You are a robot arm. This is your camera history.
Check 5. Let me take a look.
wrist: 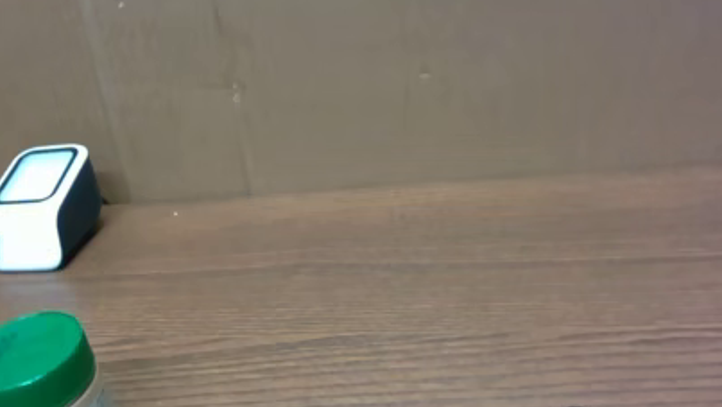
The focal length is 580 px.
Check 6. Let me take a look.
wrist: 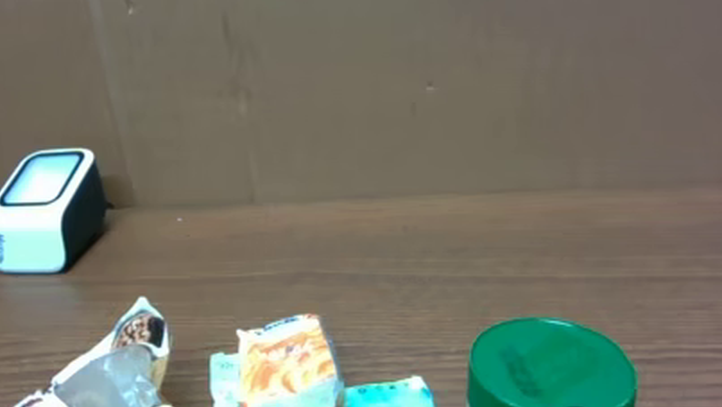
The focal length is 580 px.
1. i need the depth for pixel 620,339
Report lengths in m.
roughly 0.399 meters
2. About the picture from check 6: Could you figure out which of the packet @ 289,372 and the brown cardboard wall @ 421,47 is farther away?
the brown cardboard wall
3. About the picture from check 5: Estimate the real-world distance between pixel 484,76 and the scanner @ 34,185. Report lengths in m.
roughly 0.454 meters
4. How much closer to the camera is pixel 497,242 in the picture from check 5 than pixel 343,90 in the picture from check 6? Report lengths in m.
0.086 meters
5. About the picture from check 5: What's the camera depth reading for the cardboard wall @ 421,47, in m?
roughly 0.578 meters
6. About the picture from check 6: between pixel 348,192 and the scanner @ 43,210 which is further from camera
pixel 348,192
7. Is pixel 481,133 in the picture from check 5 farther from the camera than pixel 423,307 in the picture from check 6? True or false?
true
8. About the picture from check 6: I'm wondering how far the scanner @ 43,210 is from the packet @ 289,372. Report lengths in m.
roughly 0.352 meters
